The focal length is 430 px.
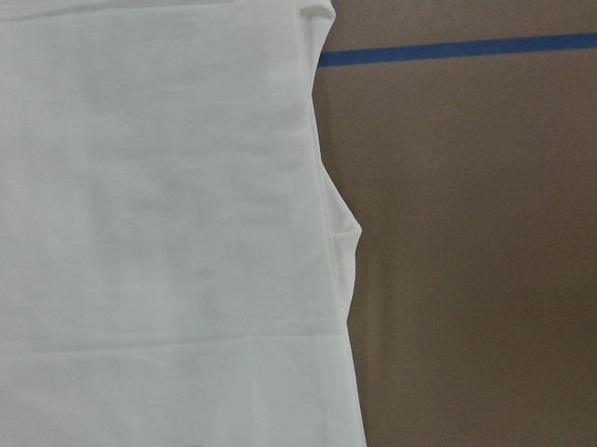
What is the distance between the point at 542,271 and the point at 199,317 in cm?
22.1

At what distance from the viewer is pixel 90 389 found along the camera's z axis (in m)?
0.283

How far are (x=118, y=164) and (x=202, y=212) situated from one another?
0.220 ft

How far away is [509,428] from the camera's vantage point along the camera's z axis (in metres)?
0.271

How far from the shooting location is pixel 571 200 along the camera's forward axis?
275 mm

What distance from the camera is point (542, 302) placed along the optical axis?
0.896 feet

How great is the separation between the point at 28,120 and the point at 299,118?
0.186 metres

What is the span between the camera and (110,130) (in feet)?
0.955

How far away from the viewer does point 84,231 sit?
28.8cm

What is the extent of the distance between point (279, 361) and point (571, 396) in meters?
0.185

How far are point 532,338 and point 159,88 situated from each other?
0.958ft

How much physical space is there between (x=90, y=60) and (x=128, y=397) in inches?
8.94

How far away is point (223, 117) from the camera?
0.936 ft

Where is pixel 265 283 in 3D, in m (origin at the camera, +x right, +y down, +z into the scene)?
(-0.022, 0.040, 0.278)

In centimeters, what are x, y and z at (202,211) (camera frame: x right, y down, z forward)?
(-6.3, -0.7, 28.2)

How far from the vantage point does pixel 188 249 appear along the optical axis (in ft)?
0.922

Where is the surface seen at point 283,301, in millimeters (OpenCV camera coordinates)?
(-11, 51, 276)

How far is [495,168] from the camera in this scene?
0.913 feet
